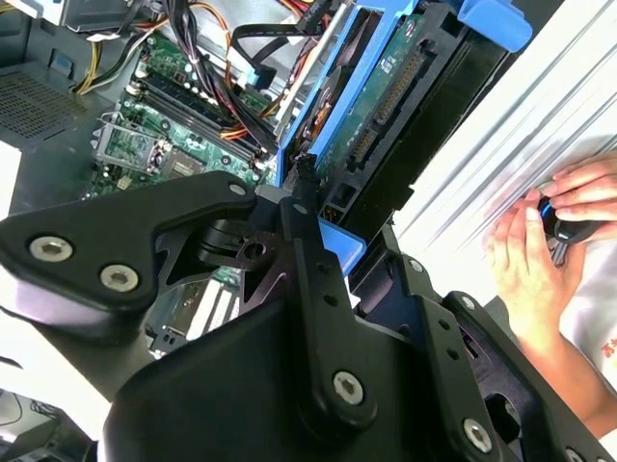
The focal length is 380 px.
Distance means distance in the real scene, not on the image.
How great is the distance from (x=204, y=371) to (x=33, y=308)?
0.029 m

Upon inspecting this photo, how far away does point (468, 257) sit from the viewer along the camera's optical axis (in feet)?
1.662

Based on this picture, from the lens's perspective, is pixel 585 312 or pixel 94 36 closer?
pixel 94 36

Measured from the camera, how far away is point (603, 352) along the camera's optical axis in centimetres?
56.5

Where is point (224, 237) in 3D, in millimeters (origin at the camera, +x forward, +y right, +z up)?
(103, -22, -2)

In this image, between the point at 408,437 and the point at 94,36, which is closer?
the point at 408,437

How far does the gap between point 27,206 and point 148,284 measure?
1.212ft

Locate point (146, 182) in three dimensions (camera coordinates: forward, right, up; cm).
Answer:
(45.9, -19.3, 5.6)

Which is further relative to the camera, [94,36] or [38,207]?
[38,207]

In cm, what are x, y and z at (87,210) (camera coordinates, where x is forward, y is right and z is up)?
(7.5, -4.4, 0.4)

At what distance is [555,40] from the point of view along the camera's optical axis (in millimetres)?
369

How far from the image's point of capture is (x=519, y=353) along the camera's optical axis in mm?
103

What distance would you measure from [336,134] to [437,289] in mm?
449

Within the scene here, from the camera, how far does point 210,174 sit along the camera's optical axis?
0.354 feet

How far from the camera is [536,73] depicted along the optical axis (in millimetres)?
386

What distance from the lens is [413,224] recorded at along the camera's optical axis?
0.485 m

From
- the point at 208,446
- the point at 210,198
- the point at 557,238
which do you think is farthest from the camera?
the point at 557,238

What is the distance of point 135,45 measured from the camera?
1.217ft

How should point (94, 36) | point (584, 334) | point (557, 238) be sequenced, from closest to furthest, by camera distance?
point (94, 36)
point (557, 238)
point (584, 334)

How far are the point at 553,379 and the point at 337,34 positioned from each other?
1.861 ft

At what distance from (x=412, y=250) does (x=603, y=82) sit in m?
0.270

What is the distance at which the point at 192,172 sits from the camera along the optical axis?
44.5cm

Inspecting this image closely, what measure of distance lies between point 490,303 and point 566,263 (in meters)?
0.124
